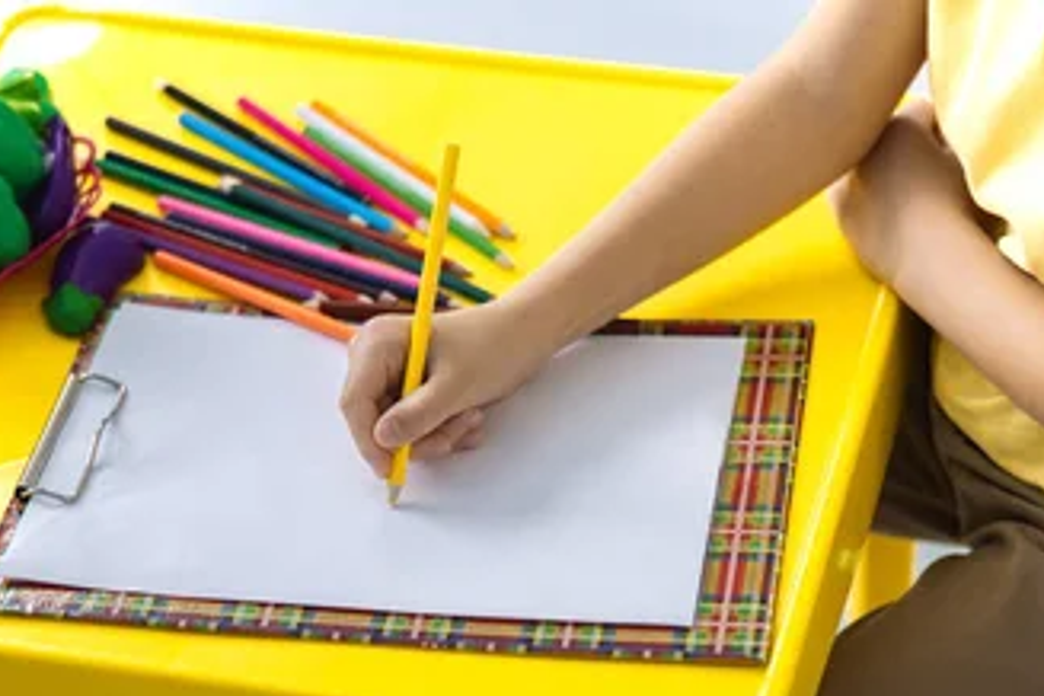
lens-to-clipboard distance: 1.5 meters.
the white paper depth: 1.6 meters.
